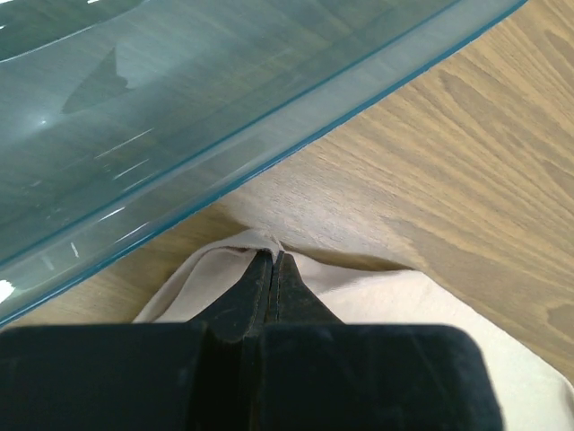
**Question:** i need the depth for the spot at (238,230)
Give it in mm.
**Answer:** ~184 mm

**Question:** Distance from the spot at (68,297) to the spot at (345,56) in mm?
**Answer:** ~184 mm

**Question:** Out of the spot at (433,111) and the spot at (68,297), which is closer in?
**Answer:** The spot at (68,297)

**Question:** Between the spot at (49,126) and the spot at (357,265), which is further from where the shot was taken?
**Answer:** The spot at (357,265)

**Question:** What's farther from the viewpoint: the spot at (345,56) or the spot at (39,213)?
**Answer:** The spot at (345,56)

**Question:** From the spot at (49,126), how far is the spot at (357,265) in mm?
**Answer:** ~171 mm

